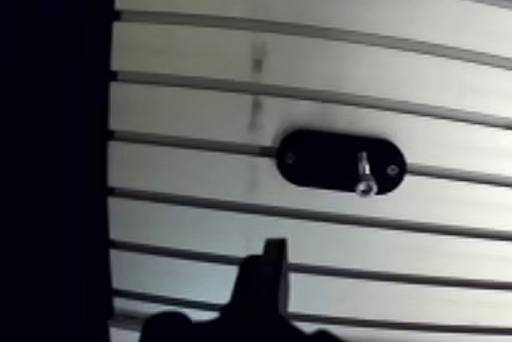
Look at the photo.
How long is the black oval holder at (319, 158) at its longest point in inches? 4.2 inches
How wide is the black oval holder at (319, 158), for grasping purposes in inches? 1.8 inches
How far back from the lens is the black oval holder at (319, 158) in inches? 16.0 inches
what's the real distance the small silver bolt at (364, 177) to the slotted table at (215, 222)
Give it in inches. 5.5 inches
